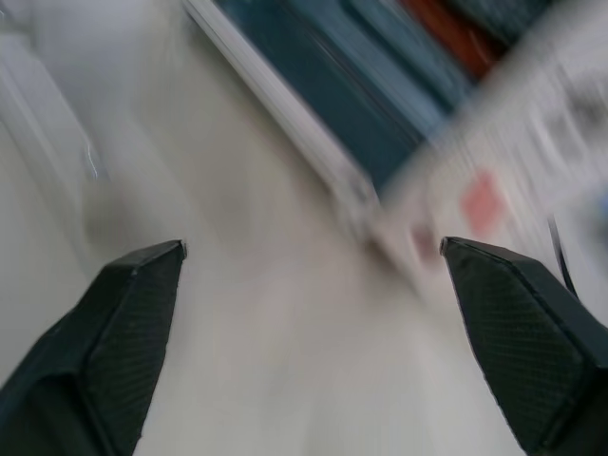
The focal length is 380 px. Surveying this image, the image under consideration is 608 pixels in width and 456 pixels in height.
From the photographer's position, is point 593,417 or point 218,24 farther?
point 218,24

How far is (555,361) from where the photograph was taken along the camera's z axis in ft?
0.199

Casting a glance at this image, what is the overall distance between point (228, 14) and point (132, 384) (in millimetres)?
248

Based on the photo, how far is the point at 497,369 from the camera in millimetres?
76

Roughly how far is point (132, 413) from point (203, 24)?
0.252 metres

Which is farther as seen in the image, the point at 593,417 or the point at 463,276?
the point at 463,276

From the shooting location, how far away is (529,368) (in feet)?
0.218

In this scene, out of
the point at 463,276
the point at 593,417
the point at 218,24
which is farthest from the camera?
the point at 218,24

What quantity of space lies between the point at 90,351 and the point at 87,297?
0.012 meters

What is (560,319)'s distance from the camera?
6.1 centimetres

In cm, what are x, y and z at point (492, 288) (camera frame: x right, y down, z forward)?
(4.1, 1.3, 7.8)

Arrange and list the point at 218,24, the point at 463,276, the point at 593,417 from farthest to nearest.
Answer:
the point at 218,24
the point at 463,276
the point at 593,417

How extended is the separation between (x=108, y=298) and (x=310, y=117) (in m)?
0.187

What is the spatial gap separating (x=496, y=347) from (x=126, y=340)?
2.84 inches

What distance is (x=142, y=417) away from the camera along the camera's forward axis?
0.072 meters

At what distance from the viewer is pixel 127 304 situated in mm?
66

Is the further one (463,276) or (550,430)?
(463,276)

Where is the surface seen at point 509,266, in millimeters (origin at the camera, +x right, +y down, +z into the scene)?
(42, 8, 73)

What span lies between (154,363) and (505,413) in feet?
0.236

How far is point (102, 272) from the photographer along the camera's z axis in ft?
0.234

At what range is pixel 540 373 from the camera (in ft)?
0.209

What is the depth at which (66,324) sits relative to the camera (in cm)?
6.0

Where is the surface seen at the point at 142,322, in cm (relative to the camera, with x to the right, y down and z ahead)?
(-3.0, 1.8, 7.2)
